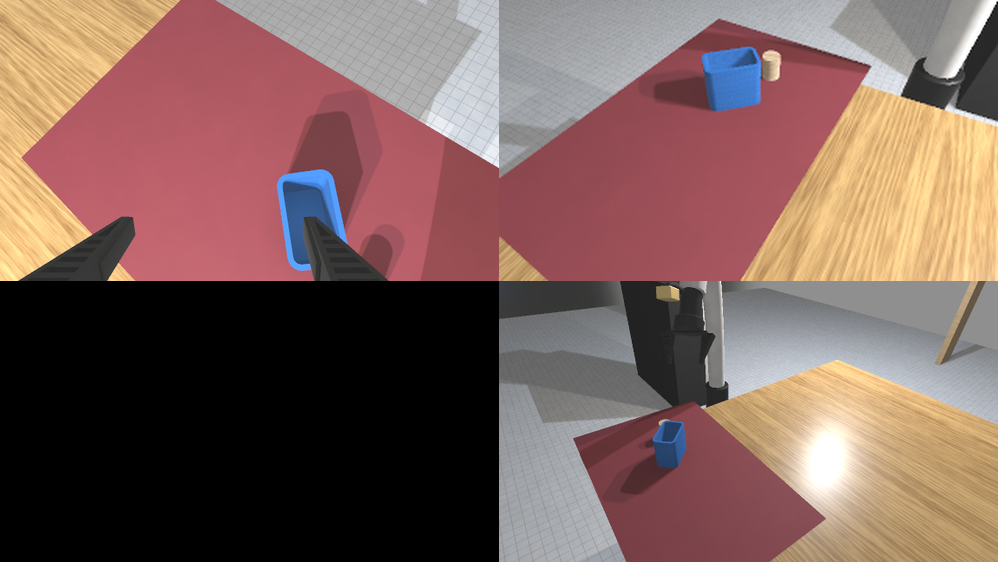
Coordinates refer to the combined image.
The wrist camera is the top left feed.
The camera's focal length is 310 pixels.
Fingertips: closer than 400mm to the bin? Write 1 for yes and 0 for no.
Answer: 1
